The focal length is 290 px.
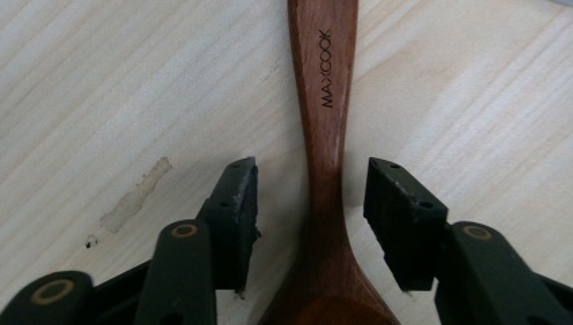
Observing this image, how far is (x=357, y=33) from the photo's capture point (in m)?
0.108

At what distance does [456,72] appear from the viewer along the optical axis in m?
0.110

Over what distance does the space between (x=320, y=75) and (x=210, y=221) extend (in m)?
0.054

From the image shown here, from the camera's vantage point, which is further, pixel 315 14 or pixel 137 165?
pixel 137 165

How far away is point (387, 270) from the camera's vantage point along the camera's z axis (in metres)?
0.120

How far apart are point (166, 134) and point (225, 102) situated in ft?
0.085

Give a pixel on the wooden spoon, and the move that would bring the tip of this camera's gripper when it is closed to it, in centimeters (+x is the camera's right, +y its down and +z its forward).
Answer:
(325, 178), offset (0.2, -0.2, -2.0)

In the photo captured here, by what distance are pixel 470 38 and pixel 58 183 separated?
0.554ft

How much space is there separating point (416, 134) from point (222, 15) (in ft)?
0.283

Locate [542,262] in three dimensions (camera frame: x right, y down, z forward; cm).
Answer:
(10.6, 4.1, 11.9)

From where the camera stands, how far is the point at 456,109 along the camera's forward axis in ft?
0.367

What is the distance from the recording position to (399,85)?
11.1 centimetres

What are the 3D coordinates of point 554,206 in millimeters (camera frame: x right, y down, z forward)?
(108, 18, 117)

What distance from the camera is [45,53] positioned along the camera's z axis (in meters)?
0.109

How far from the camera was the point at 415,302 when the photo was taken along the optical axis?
0.122m

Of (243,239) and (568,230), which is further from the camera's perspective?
(568,230)

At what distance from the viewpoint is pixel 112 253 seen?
4.68 inches
